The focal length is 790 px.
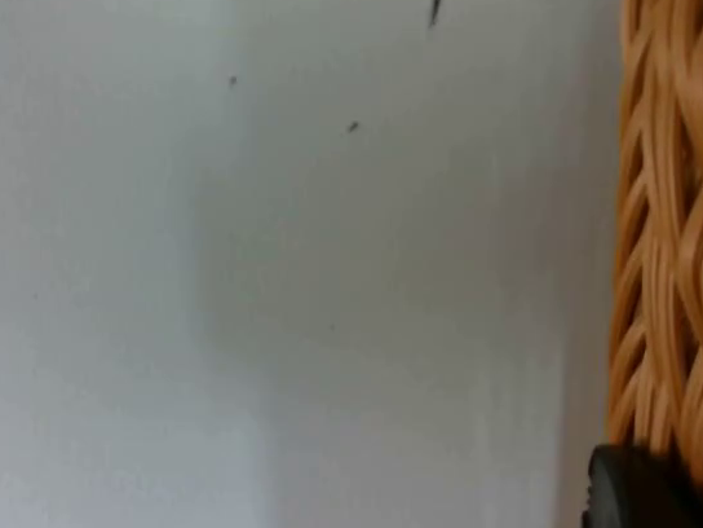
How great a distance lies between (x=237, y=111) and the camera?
0.131m

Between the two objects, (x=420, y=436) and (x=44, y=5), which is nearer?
(x=44, y=5)

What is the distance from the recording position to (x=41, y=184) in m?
0.125

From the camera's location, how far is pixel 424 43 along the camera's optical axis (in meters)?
0.137

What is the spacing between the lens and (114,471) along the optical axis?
137mm

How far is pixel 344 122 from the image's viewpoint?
0.136 meters

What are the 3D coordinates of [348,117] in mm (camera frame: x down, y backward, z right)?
(-25, -136, -1)

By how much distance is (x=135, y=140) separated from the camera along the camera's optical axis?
0.418 ft

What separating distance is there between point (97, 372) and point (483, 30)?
88mm

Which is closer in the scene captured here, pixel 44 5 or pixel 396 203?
pixel 44 5

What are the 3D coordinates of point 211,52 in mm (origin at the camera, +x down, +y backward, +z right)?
(-34, -128, -22)

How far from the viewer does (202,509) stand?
0.143m

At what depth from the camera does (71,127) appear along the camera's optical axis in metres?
0.125

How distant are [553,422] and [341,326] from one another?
5.1 cm

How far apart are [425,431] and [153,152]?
72mm

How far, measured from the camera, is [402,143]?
0.140m

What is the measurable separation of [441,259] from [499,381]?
1.11 inches

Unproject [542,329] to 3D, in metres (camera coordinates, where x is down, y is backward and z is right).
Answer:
(0.013, -0.155, 0.038)

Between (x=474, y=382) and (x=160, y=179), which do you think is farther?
(x=474, y=382)

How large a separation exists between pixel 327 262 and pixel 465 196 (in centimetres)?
2.8

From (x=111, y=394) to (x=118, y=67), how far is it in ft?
0.174
